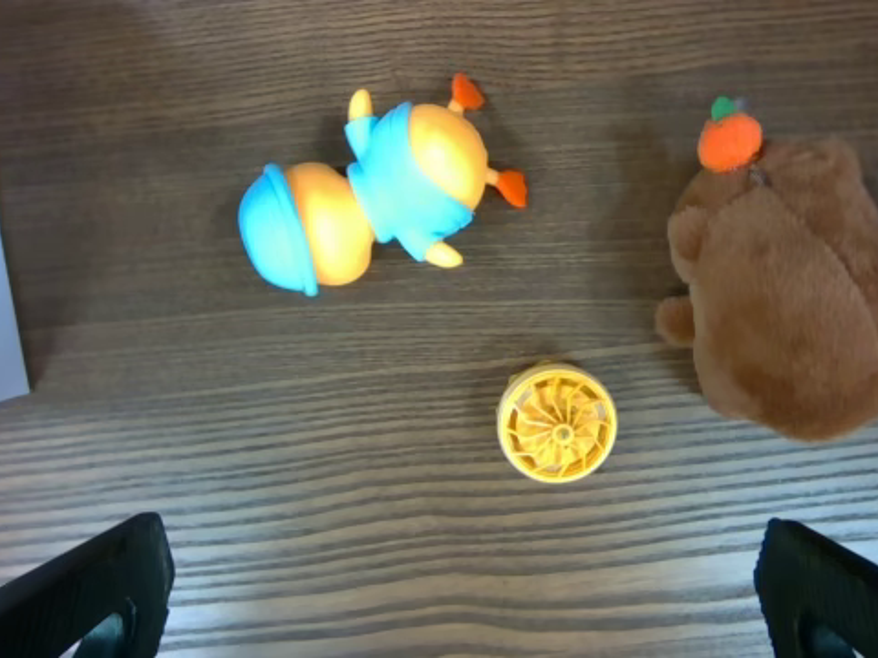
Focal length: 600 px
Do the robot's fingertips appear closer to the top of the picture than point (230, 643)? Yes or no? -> yes
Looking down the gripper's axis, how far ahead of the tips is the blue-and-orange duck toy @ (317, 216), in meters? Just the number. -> 0.151
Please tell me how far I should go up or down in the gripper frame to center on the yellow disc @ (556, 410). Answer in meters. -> down by 0.065
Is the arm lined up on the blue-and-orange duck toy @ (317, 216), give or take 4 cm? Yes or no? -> no
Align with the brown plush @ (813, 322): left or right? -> right
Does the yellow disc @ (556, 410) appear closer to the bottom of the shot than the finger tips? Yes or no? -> no
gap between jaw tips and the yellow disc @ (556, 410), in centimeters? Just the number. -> 16.1
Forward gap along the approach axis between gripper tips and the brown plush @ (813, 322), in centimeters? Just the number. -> 10.2
